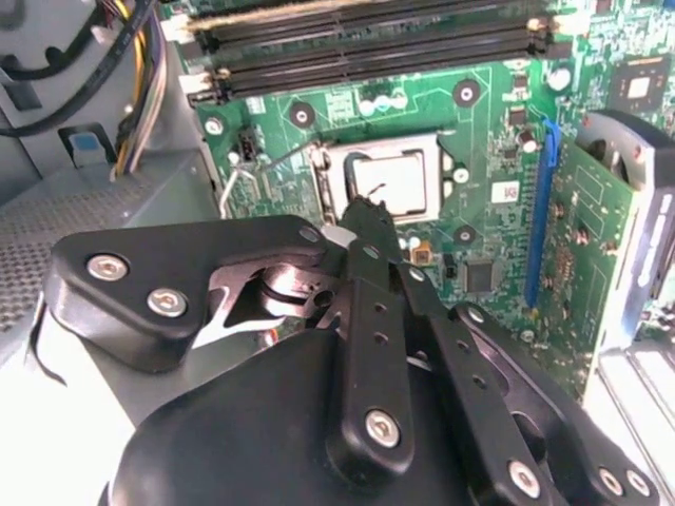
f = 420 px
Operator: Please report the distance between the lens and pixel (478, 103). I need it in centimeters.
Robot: 18.7 centimeters or so.
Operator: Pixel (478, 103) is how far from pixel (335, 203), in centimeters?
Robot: About 8.1 centimeters.
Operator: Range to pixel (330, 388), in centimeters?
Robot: I'd say 7.5 centimeters.
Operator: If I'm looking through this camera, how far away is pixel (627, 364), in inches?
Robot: Looks like 9.7 inches.
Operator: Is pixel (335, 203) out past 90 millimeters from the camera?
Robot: Yes
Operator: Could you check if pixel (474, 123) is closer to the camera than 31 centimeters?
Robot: Yes
